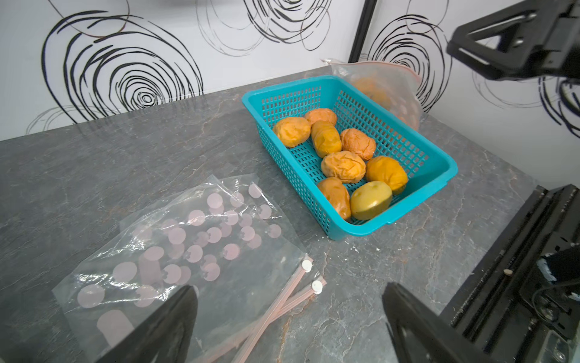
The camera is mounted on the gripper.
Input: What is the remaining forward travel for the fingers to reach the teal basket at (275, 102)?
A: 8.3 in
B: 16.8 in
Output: B
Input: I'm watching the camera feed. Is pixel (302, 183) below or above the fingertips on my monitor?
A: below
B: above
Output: B
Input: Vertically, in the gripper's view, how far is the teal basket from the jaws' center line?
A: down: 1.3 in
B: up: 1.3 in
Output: B
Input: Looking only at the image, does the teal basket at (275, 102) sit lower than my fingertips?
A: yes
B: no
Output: B
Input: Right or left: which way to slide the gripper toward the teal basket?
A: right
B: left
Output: B
